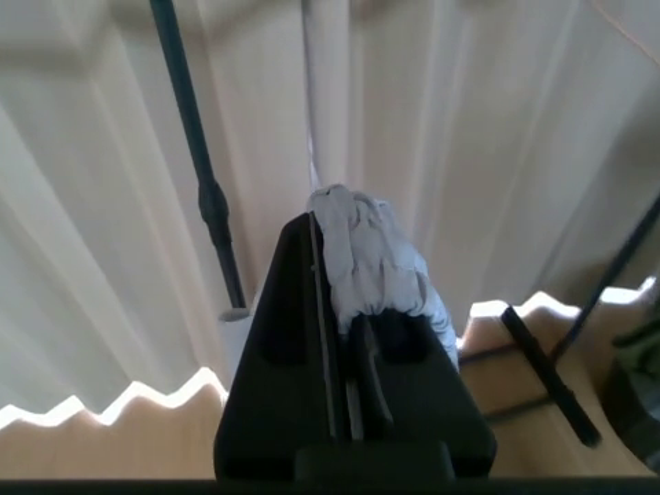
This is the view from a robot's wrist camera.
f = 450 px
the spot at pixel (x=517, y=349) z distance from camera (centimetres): 125
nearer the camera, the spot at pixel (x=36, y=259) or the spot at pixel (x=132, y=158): spot at pixel (x=132, y=158)
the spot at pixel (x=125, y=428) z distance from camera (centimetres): 111
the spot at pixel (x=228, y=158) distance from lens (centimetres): 70
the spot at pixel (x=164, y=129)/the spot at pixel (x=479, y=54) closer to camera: spot at pixel (x=164, y=129)
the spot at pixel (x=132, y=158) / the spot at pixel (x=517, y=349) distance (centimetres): 108
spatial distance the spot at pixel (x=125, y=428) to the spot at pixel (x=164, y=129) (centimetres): 87
